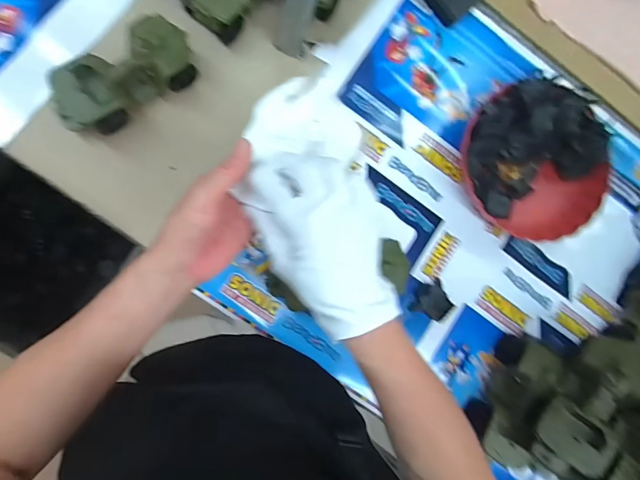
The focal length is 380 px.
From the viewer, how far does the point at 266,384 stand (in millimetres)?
391

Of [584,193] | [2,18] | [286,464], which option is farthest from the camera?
[584,193]

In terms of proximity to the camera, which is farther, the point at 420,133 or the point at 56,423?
the point at 420,133

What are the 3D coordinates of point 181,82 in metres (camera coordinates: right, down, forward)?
(-0.194, -0.219, 0.509)

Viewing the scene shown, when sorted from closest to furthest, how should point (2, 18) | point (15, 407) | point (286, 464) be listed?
point (15, 407) → point (286, 464) → point (2, 18)

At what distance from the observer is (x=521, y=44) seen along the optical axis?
61.1 cm

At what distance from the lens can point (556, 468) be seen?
20.76 inches

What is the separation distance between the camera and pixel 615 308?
2.187 feet

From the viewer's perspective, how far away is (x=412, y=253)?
23.62 inches

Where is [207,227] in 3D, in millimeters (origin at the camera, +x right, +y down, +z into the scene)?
(-88, -10, 286)

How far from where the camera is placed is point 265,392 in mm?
388

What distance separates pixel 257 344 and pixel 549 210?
513mm

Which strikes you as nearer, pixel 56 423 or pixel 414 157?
pixel 56 423

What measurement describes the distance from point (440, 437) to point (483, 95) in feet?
1.705

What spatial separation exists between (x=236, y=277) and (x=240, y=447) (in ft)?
0.747

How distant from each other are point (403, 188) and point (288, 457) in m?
0.408

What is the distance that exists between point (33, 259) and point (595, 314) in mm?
1238

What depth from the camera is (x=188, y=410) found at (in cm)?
37.4

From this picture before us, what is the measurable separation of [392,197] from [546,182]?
26.8 cm

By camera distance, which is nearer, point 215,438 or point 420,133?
point 215,438

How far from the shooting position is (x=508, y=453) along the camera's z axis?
0.554 m

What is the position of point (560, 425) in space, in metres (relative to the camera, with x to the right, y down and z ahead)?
(0.305, 0.238, 0.516)

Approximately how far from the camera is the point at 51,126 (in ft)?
1.571
